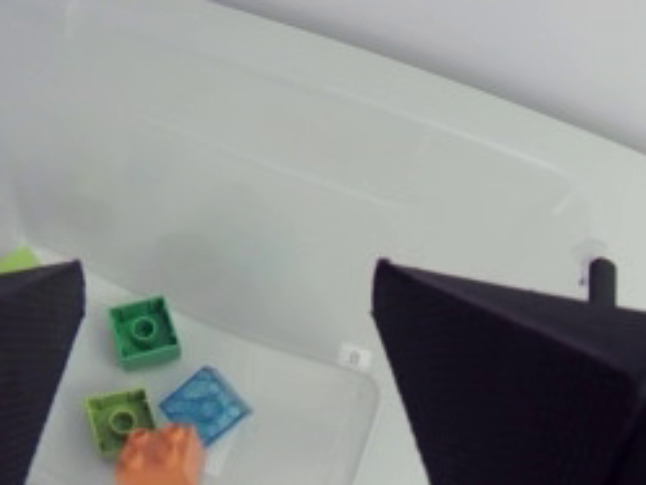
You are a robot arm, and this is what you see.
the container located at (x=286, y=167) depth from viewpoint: 23 cm
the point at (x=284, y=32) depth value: 48 cm
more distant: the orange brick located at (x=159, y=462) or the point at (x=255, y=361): the point at (x=255, y=361)
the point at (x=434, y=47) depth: 48 cm
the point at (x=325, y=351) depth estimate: 32 cm
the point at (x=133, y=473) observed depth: 24 cm
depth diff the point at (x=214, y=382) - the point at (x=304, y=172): 6 cm
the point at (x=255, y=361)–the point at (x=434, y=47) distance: 31 cm
